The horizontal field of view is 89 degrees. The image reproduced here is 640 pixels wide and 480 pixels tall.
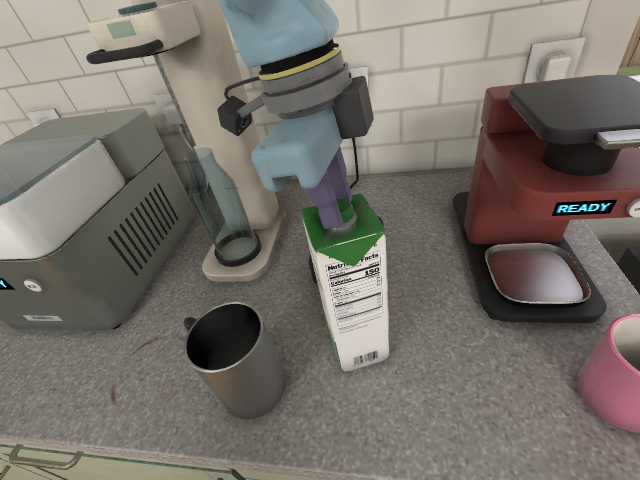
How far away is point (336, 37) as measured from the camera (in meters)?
0.611

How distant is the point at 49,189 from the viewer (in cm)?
43.4

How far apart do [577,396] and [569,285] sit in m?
0.150

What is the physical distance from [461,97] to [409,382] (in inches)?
21.62

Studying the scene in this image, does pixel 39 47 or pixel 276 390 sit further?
pixel 39 47

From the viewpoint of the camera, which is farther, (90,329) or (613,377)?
(90,329)

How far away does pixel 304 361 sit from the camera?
45.0 centimetres

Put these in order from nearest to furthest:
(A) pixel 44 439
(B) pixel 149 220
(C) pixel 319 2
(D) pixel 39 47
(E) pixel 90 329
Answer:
1. (C) pixel 319 2
2. (A) pixel 44 439
3. (E) pixel 90 329
4. (B) pixel 149 220
5. (D) pixel 39 47

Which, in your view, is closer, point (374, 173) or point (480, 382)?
point (480, 382)

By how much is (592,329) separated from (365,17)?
0.602 meters

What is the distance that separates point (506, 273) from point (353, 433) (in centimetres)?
31.1

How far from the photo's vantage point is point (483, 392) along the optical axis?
0.384 metres

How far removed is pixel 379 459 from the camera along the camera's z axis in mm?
350

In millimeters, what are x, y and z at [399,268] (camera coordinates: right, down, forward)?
(134, 48, 551)

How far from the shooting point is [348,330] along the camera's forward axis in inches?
14.53

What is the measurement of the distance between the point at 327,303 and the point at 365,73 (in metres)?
0.501

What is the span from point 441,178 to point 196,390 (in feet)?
2.065

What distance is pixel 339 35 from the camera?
608mm

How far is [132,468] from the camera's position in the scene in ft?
1.968

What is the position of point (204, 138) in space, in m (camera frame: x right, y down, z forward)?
(-0.192, -0.169, 0.544)

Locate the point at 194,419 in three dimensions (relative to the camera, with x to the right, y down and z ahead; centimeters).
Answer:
(-15.8, 22.7, 41.3)

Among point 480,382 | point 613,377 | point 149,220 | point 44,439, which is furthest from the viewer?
point 149,220

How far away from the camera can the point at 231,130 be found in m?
0.311
